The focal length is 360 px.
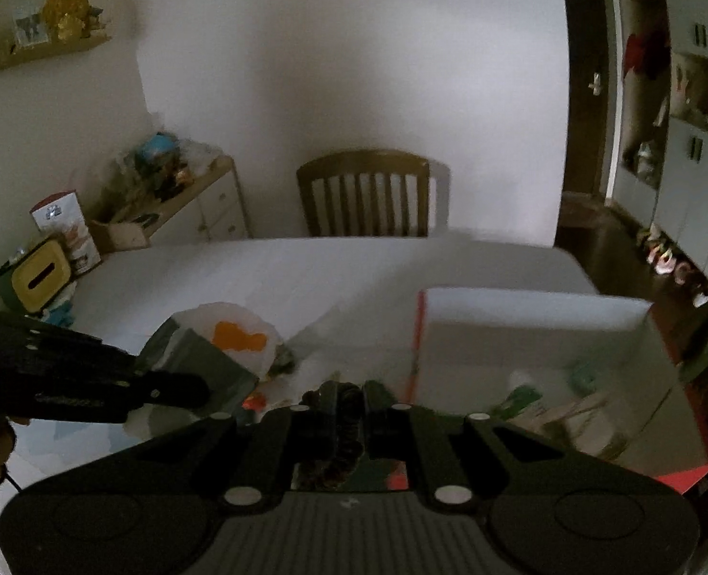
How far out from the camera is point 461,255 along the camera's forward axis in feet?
2.01

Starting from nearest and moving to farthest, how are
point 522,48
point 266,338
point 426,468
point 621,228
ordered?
point 426,468 → point 266,338 → point 522,48 → point 621,228

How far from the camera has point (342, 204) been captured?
1.27 m

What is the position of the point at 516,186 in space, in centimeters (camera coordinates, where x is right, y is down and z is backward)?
(61.3, -38.7, -122.4)

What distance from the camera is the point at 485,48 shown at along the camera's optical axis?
94.9 centimetres

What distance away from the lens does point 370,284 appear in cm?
57.0

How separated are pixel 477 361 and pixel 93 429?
0.52m

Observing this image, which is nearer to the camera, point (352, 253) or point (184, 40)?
point (352, 253)

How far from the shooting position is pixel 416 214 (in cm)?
121.6

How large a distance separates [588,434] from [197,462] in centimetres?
34.2

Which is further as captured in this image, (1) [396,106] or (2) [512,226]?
(2) [512,226]

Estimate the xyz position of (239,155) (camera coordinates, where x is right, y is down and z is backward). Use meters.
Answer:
(-0.446, -0.521, -1.294)

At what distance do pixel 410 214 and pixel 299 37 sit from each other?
76.0 cm

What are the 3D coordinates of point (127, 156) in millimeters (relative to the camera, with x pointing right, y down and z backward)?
(-834, -499, -1075)

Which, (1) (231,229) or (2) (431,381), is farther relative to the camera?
(1) (231,229)

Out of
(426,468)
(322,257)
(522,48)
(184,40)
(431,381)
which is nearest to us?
(426,468)

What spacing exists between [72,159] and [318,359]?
3.509 feet

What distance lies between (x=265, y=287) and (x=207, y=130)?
3.246 ft

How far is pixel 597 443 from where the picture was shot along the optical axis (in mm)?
258

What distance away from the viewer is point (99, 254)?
84.6 centimetres

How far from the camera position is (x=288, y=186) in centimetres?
135.3

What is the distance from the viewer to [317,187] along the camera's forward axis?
1.23m

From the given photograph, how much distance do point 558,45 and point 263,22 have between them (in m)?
1.02
